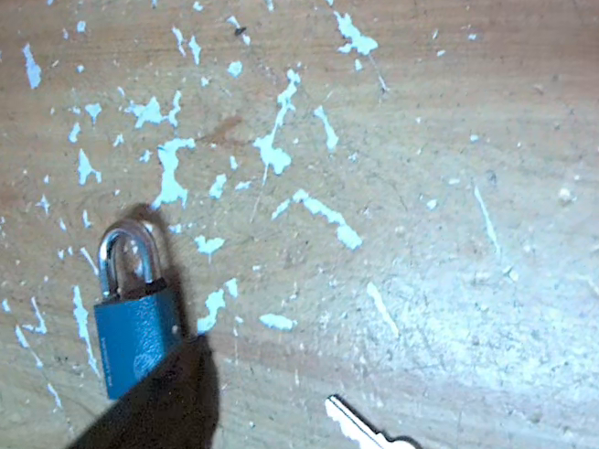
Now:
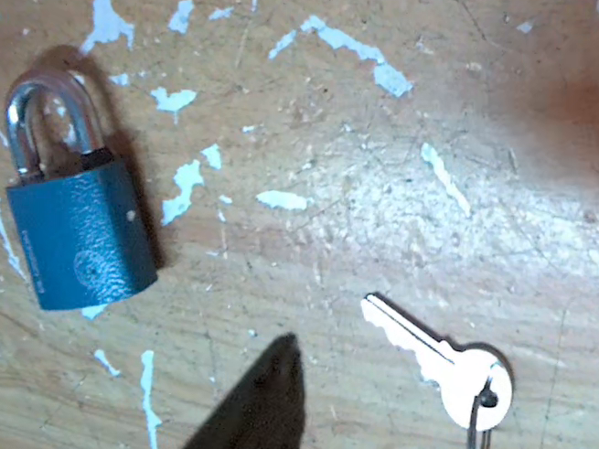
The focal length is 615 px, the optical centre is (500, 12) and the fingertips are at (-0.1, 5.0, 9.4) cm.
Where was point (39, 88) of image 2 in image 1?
[122, 233]
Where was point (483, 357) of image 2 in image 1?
[406, 447]
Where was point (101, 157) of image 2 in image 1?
[159, 285]
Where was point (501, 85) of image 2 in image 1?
[417, 243]
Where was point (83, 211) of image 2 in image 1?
[143, 325]
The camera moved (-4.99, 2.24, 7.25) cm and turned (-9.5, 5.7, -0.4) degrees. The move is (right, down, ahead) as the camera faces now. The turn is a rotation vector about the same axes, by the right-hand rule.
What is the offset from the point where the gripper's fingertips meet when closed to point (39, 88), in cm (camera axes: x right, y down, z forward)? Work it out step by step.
In image 1: (122, 233)
Lens distortion: small, but non-square pixels can throw off triangulation
Estimated depth ≈ 17.0 cm
Right of the camera = (x - centre x) * depth / focal length = (39 - 500) * 17.0 / 615 = -12.7 cm
Down from the camera = (y - centre y) * depth / focal length = (88 - 12) * 17.0 / 615 = 2.1 cm
Offset = (right, down, depth) - fingertips = (-12.7, 2.1, 17.0) - (-0.1, 5.0, 9.4) = (-12.6, -2.9, 7.6) cm
Would closing now pinch that exact spot? no
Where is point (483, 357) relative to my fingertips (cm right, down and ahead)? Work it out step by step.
In image 1: (406, 447)
Lens distortion: small
Corrected for the turn = (406, 447) rotated by (9.5, -5.7, 0.4) degrees = (352, 315)
Parallax in x = 352 - 483 = -131 px
Pixels from centre = 352 - 500 = -148 px
Depth = (focal length * move right - pixels from centre * move ahead) / parallax = (615 * (-4.99) - (-148) * 7.25) / (-131) = (-3068.85 - (-1073)) / (-131) = -1995.85 / (-131) = 15.2 cm
Right of the camera ≈ -0.4 cm
Down from the camera ≈ 8.0 cm
Offset = (right, down, depth) - fingertips = (-0.4, 8.0, 15.2) - (-0.1, 5.0, 9.4) = (-0.3, 3.0, 5.8) cm
Would closing now pinch that exact spot? no
